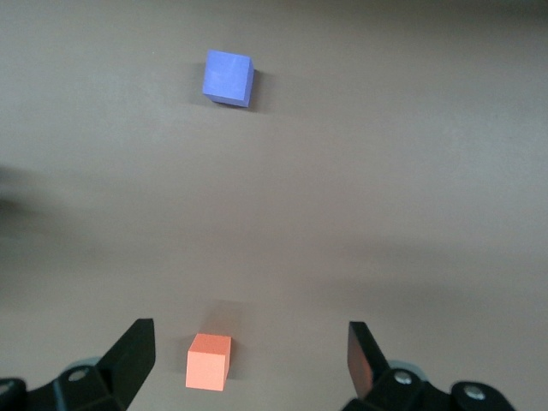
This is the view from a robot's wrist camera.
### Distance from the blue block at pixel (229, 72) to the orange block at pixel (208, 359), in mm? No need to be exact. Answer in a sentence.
The distance is about 437 mm.

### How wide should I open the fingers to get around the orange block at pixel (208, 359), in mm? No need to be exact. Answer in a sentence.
I'd say 65 mm.

